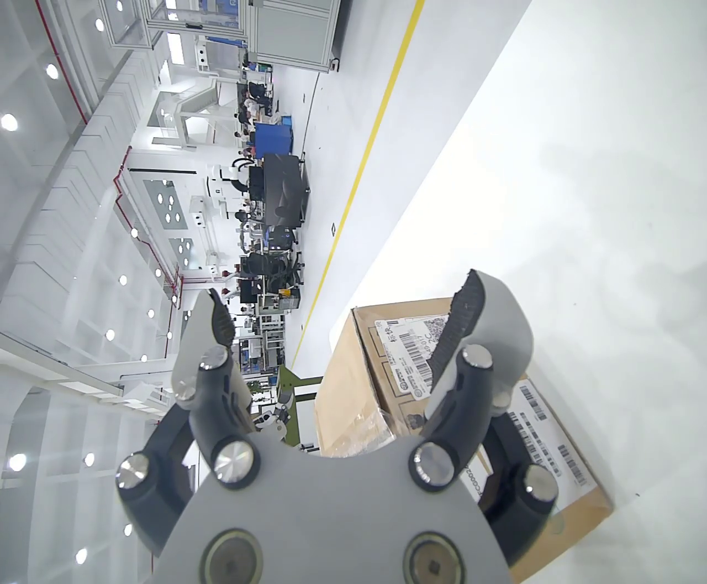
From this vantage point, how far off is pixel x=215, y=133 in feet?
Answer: 17.9 feet
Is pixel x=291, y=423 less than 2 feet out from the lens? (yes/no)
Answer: No
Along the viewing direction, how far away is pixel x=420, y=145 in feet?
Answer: 4.4 feet
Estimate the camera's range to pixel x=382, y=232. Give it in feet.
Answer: 5.5 feet
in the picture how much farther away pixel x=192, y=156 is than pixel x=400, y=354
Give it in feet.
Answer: 17.6 feet
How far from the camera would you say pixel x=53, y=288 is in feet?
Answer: 11.6 feet
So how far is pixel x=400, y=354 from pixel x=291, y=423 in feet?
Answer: 2.9 feet
